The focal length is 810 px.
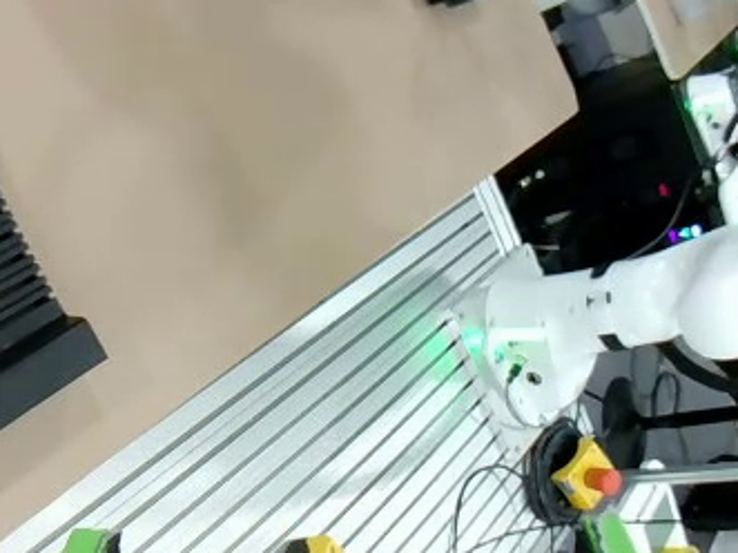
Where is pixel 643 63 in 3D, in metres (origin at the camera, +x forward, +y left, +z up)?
(2.241, -0.806, 0.631)

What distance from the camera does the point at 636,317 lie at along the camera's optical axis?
98.1 centimetres

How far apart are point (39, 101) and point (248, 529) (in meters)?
0.458

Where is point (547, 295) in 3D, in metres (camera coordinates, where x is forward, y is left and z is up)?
(1.058, -0.237, -0.024)

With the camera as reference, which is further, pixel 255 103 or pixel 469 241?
pixel 469 241

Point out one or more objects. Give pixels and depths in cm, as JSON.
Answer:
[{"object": "bench", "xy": [199, 79], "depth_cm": 64.5}]

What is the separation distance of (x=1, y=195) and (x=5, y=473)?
184 millimetres

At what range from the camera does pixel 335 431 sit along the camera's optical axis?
2.883ft

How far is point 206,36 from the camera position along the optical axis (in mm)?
660

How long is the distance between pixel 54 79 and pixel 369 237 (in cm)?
32.7

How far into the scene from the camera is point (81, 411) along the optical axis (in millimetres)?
515

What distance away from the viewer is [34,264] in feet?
1.597

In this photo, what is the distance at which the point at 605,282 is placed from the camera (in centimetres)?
100.8

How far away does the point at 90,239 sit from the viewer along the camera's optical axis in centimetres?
54.6

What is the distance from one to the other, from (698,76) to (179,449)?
6.013ft

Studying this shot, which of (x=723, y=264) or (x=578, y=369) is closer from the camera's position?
(x=723, y=264)

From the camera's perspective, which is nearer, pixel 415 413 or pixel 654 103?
pixel 415 413

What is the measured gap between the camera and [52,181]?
1.745ft
